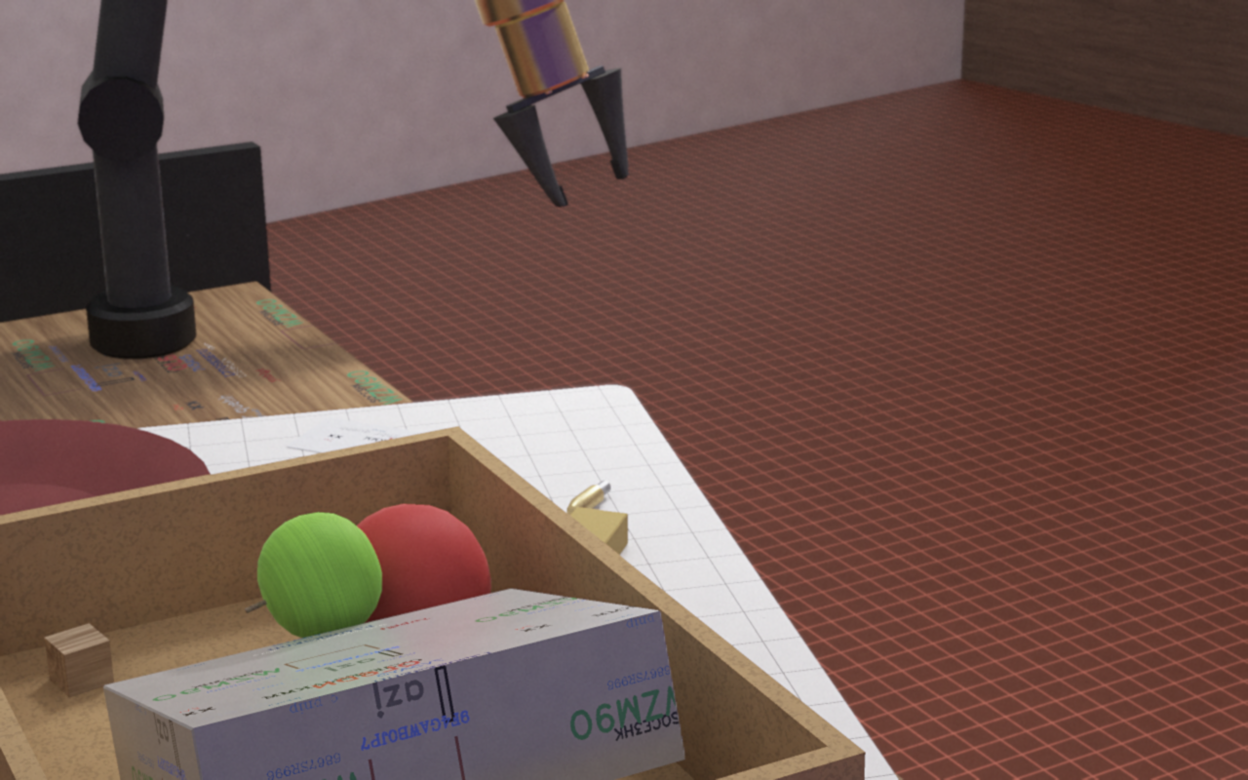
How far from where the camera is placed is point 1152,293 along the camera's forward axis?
361.4cm

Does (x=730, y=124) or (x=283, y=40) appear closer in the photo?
(x=283, y=40)

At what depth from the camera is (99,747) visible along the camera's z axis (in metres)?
0.95

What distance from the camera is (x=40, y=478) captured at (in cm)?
124.9

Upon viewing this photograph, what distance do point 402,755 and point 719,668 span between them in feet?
0.53

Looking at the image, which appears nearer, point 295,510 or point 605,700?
point 605,700

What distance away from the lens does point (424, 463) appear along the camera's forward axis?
3.680ft

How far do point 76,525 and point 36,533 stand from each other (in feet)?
0.07

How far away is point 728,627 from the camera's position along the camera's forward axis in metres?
1.07

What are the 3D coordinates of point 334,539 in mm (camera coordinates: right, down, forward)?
(-133, 69, 938)

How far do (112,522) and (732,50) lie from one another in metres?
3.86

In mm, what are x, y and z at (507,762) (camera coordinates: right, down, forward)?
(-46, 147, 803)

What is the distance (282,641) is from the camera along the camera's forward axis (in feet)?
3.45

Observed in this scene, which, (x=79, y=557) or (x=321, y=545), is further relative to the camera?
(x=79, y=557)

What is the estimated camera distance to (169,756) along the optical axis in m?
0.79

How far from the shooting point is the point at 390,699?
0.78m

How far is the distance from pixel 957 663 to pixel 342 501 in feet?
4.50

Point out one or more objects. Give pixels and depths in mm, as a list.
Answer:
- box [417,700]: 788 mm
